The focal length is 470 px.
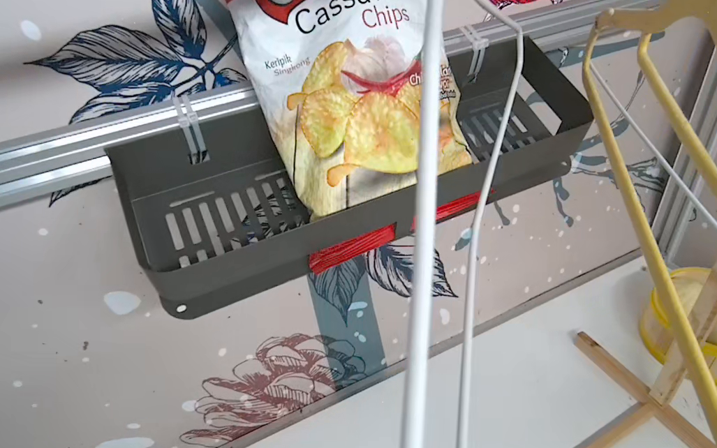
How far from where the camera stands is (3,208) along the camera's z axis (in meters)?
0.43

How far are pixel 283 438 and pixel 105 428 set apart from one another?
0.22 m

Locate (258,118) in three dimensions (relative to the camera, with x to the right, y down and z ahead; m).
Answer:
(-0.082, -0.080, 0.416)

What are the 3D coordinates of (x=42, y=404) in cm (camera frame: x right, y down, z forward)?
(-35.0, 19.0, 52.5)

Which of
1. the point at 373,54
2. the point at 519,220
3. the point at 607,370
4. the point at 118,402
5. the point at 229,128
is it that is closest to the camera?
the point at 373,54

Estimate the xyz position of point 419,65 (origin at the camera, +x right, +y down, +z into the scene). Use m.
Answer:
(0.050, -0.116, 0.396)

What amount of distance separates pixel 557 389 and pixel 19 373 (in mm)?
652

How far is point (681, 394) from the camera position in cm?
59.6

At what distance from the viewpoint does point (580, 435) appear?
0.57 metres

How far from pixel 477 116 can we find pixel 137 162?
12.56 inches

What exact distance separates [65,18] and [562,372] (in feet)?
2.20

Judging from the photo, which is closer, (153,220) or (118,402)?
(153,220)

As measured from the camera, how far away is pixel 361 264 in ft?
2.09

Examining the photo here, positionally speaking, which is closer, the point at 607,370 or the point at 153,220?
the point at 153,220

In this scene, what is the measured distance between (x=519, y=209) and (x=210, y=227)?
48.9 cm

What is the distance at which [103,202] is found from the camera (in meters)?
0.46

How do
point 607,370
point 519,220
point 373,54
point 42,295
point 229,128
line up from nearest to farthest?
point 373,54, point 229,128, point 42,295, point 607,370, point 519,220

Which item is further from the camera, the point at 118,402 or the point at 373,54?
the point at 118,402

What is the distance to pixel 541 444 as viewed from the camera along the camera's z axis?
0.57m

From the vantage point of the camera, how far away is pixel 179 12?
0.42 meters

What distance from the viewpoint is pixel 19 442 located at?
1.744 ft

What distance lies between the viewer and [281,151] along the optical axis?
0.39m

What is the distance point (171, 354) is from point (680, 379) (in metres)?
0.61
